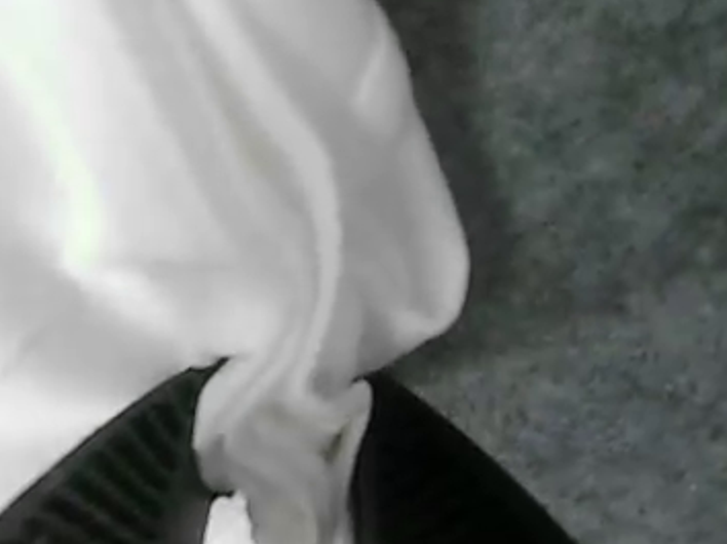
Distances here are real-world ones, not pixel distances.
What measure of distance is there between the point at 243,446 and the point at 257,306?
0.057 feet

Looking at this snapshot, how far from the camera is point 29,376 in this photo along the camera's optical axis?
0.12 m

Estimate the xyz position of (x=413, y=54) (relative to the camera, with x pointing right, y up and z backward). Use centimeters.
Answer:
(0.5, 2.1, -9.1)

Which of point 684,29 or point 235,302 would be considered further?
point 235,302

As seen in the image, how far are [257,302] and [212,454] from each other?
0.062 ft

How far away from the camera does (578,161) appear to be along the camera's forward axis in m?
0.10

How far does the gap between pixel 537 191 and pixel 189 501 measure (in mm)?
51

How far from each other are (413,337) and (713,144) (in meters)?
0.04

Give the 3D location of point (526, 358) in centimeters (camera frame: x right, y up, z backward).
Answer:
(1.9, -1.0, -11.2)

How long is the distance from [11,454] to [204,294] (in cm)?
3.6

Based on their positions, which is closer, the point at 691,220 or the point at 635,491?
the point at 691,220

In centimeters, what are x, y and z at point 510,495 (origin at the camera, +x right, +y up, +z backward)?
(1.6, -2.4, -10.2)

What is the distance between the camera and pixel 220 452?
112mm

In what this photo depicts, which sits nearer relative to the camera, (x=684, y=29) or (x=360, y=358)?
(x=684, y=29)

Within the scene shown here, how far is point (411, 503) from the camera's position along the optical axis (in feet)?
0.33

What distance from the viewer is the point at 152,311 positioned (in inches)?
4.36

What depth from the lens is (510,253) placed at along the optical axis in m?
0.10

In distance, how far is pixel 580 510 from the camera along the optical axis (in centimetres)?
12.7

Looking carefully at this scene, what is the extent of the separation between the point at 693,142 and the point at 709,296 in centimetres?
2.0

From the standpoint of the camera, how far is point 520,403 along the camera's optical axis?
0.12 metres

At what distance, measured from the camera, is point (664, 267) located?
10.4 cm
